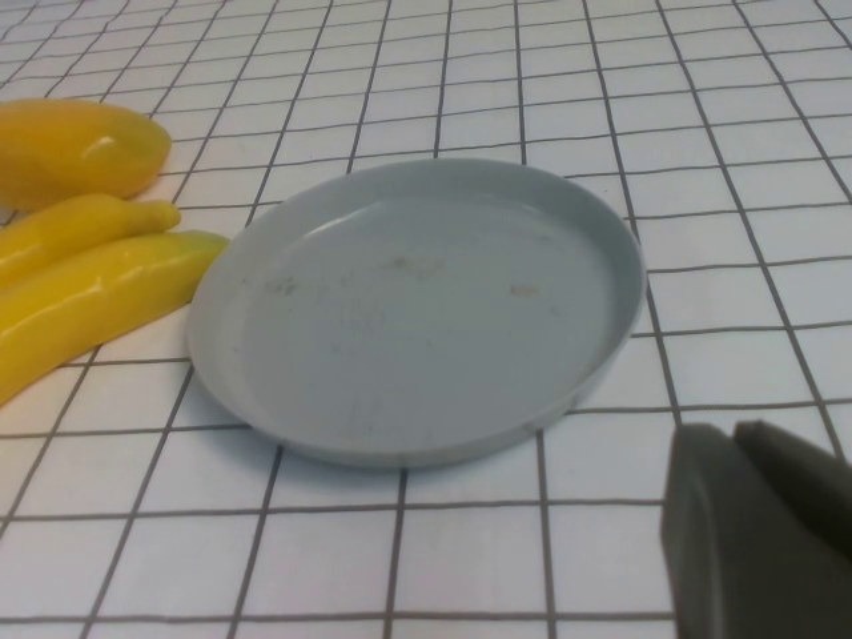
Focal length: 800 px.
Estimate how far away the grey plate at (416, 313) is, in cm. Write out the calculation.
Actual size: about 18.2 cm
Edges: (189, 327), (642, 299)
Apparent size = sqrt((642 - 189)^2 + (327 - 299)^2) = 454 px
Distance = focal length * actual size / apparent size = 800 * 18.2 / 454 = 32.1 cm
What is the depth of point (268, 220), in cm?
37.8
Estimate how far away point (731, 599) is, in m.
0.07
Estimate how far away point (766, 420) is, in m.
0.28
